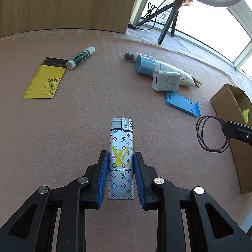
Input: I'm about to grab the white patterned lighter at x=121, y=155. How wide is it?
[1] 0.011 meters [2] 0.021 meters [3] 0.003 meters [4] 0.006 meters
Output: 2
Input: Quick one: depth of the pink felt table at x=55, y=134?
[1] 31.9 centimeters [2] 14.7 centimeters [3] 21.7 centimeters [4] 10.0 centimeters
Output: 2
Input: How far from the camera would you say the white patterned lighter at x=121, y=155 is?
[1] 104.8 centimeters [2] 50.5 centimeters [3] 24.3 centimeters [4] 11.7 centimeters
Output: 4
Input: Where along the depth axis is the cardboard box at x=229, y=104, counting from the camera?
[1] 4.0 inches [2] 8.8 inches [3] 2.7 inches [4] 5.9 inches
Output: 2
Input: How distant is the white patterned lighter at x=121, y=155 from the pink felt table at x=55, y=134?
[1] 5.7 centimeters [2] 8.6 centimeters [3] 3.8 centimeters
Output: 2
